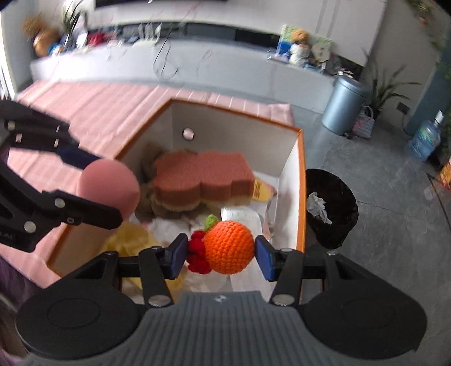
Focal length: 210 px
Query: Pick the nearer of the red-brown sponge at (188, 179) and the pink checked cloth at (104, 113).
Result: Should be the red-brown sponge.
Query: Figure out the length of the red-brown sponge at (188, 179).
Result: I make the red-brown sponge at (188, 179) about 11.6 cm.
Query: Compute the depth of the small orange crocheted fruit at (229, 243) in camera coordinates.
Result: The small orange crocheted fruit at (229, 243) sits about 13.8 cm away.
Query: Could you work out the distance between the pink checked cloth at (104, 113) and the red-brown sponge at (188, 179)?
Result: My estimate is 39.8 cm.
